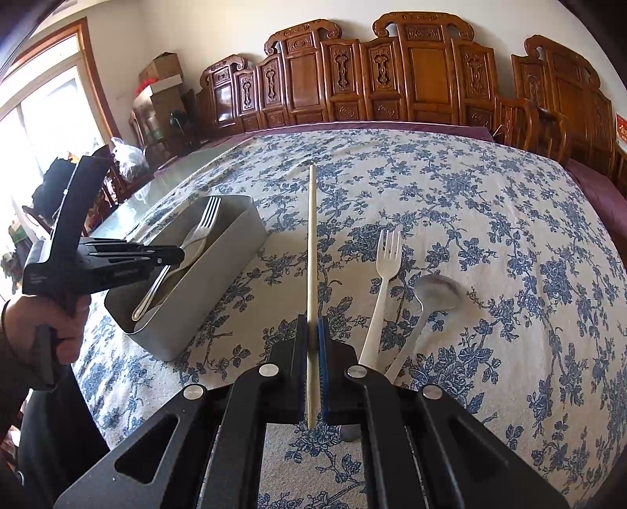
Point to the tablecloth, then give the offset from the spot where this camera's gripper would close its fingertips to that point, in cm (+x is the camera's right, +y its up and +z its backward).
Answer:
(490, 219), offset (22.5, 9.4, -11.3)

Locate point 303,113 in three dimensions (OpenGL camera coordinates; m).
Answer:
(-0.049, 0.900, -1.241)

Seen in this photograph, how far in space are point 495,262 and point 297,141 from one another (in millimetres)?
558

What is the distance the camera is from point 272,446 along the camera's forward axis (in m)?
0.132

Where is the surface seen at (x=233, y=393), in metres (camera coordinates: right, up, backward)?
(-0.025, -0.041, -0.066)

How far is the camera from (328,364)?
0.084 meters

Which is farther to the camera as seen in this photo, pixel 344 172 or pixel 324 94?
pixel 324 94

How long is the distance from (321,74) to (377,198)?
1.226m

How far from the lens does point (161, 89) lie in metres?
1.272

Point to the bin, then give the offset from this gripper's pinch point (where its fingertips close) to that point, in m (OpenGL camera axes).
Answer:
[219,274], offset (-0.096, 0.026, -0.106)

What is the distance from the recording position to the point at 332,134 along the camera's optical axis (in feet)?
1.914

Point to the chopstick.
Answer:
[311,250]

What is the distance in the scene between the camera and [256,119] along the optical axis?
1.407 m

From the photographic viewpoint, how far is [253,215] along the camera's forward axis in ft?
0.874

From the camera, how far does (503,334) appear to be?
14.7 centimetres

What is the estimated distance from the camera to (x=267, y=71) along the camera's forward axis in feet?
3.832

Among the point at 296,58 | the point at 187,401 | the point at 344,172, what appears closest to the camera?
the point at 187,401

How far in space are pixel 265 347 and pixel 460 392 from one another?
0.524ft

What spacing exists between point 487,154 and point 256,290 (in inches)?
20.67

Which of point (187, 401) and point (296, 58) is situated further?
point (296, 58)
